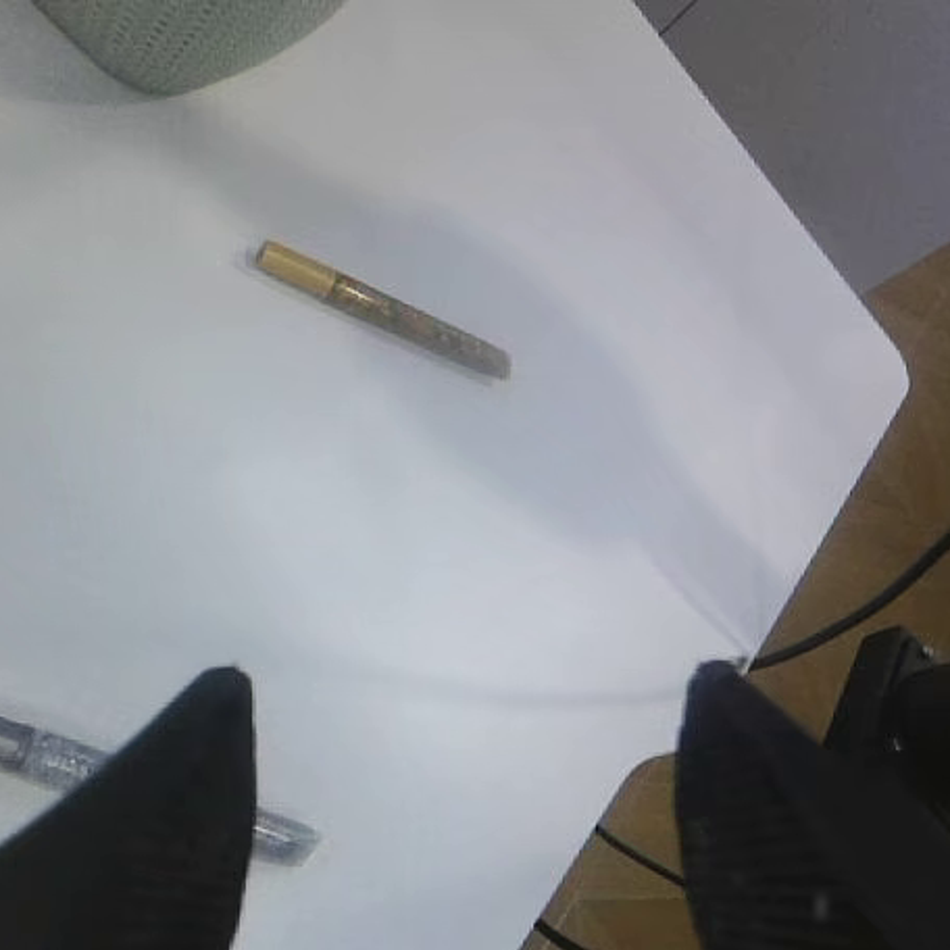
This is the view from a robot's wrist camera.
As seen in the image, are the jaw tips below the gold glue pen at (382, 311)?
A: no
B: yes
B

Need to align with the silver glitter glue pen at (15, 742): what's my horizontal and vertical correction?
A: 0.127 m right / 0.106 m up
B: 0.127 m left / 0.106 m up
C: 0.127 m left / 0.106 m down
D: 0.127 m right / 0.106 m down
C

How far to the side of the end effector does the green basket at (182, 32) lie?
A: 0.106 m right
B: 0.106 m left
B

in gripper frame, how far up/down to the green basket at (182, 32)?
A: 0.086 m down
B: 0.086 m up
B

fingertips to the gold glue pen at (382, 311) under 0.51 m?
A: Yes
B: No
A

